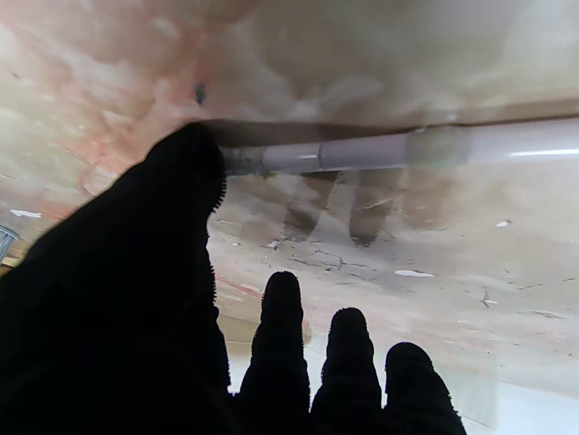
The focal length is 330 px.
- nearest to cam (pixel (494, 230)|pixel (574, 306)): Pixel (494, 230)
- camera depth of pixel (199, 130): 98mm
- pixel (408, 319) camera range: 266mm
- nearer the camera, pixel (376, 168) or pixel (444, 234): Pixel (376, 168)
- camera depth of pixel (439, 331): 279mm
- pixel (408, 319) → pixel (444, 234) length: 161mm
